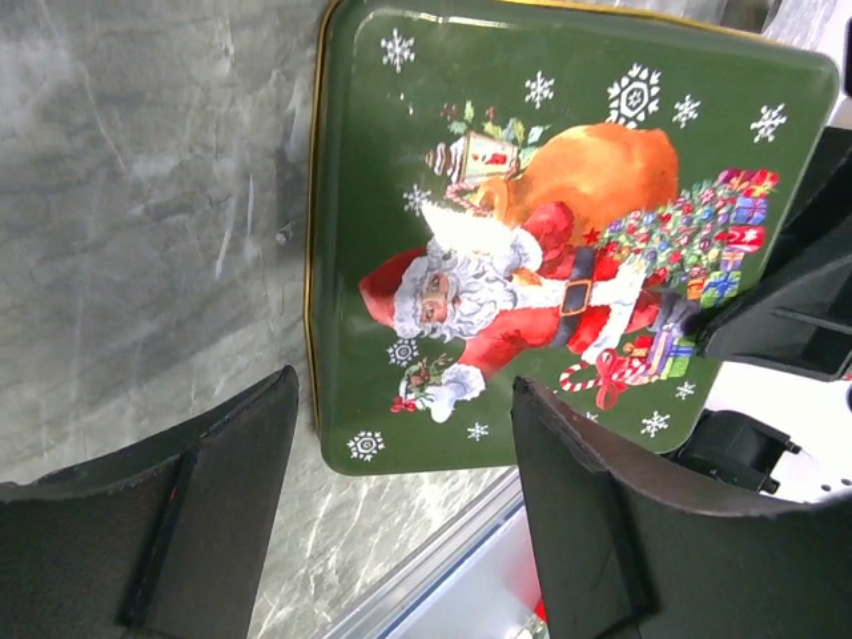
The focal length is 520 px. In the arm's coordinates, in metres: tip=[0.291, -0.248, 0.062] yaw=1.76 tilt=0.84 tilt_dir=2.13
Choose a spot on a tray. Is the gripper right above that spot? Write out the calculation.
Tray: at (549, 180)
Spot straight below the gripper: (329, 333)
Gap right in the image ≈ 0.061 m
Gap up in the image ≈ 0.044 m
Image right, in the arm's axes = (cos(yaw), sin(yaw)) = (cos(1.76), sin(1.76)) = (-0.188, 0.982)
Image up, in the arm's axes = (-sin(yaw), cos(yaw)) = (-0.982, -0.188)
Move = gap right · image right + gap up · image up = 0.061 · (-0.188, 0.982) + 0.044 · (-0.982, -0.188) = (-0.055, 0.052) m
Goal = tip + move = (0.291, -0.248) + (-0.055, 0.052) = (0.236, -0.196) m
Distance to move = √((-0.055)² + 0.052²) = 0.076 m
Lined up (within 0.02 m)? 0.076 ≥ 0.02, so no
